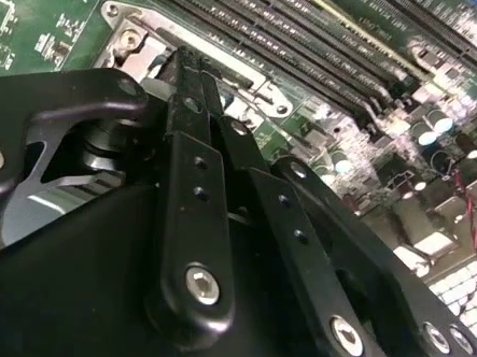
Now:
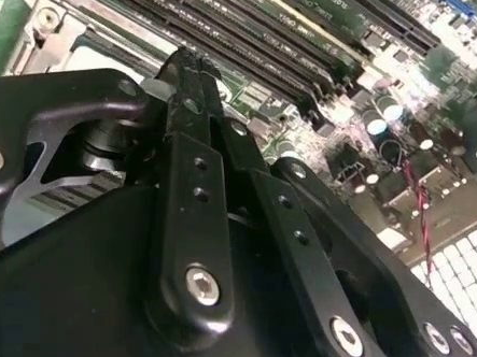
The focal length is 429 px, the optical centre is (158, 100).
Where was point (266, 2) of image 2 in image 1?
[331, 25]
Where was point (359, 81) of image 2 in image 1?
[414, 96]
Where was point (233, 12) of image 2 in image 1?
[300, 33]
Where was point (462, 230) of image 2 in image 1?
out of view
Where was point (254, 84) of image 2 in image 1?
[314, 98]
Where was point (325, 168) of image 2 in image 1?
[373, 176]
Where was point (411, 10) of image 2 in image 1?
[466, 32]
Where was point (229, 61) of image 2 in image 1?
[293, 78]
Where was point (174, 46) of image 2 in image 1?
[243, 64]
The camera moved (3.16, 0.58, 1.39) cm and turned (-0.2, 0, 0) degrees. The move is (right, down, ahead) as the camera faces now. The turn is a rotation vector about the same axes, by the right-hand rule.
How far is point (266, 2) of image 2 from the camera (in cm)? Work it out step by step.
In image 1: (331, 25)
Lens distortion: small
Corrected for the turn = (331, 25) rotated by (0.2, 0, 0) degrees = (331, 23)
Disparity in x = 331 - 266 = 65 px
Pixels from centre = 331 - 158 = 173 px
Depth = (focal length * move right - pixels from centre * move ahead) / disparity = (429 * 3.16 - 173 * 1.39) / 65 = (1355.64 - 240.47) / 65 = 1115.17 / 65 = 17.2 cm
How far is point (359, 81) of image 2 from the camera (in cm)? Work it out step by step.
In image 1: (414, 96)
Lens distortion: small
Corrected for the turn = (414, 96) rotated by (0.2, 0, 0) degrees = (414, 95)
Disparity in x = 414 - 359 = 55 px
Pixels from centre = 414 - 158 = 256 px
Depth = (focal length * move right - pixels from centre * move ahead) / disparity = (429 * 3.16 - 256 * 1.39) / 55 = (1355.64 - 355.84) / 55 = 999.8 / 55 = 18.2 cm
